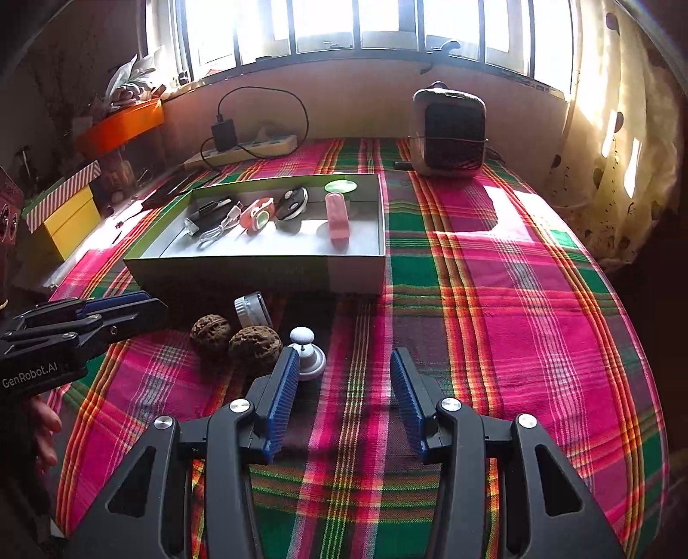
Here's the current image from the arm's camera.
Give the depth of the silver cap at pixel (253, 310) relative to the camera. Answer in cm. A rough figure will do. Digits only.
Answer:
16
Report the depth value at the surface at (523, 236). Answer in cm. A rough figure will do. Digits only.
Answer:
24
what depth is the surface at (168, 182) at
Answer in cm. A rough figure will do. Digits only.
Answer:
42
